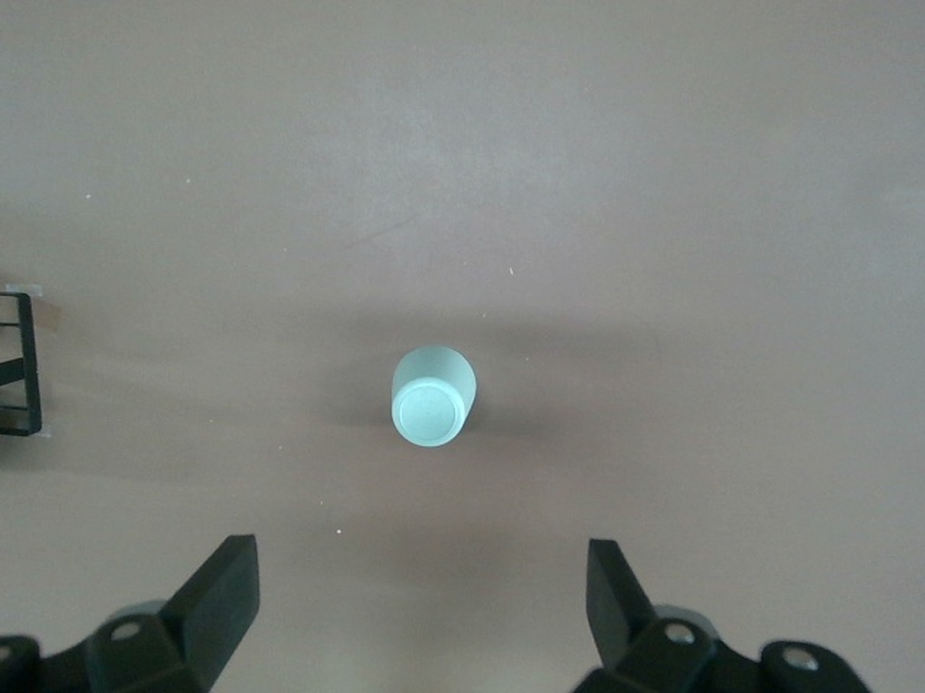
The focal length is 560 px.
the light blue cup span across (centimetres) ... 6
